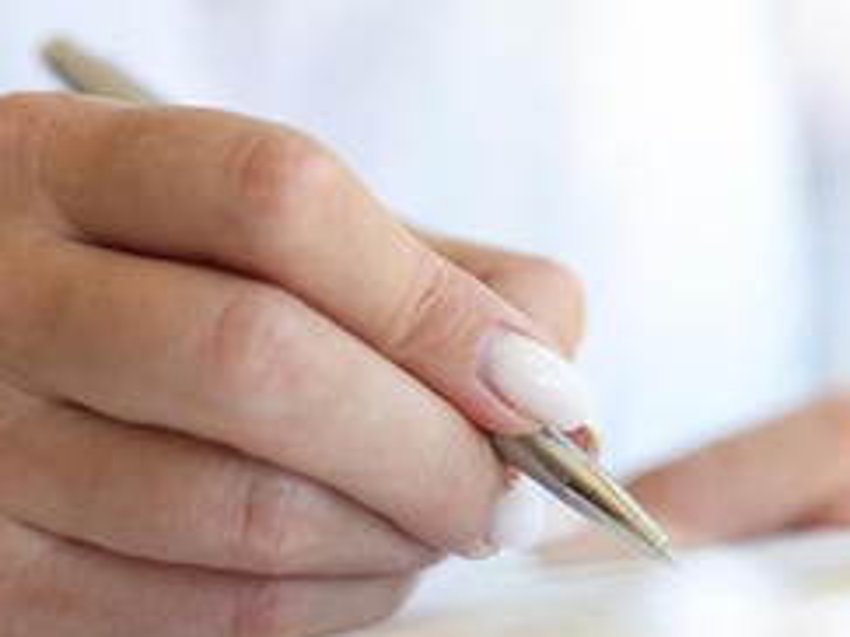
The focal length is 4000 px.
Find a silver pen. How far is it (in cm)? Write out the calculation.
Pixel: (519, 453)
Edge pixels: (57, 40), (673, 558)
Size in pixels = √((673 - 57)² + (558 - 40)²) = 805 px
Real size ≈ 11.5 cm
Depth = focal length × real size / size in pixels = 4000 × 11.5 / 805 = 57.1 cm
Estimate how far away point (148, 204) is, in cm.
54.6
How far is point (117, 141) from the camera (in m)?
0.55
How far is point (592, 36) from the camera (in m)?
0.84
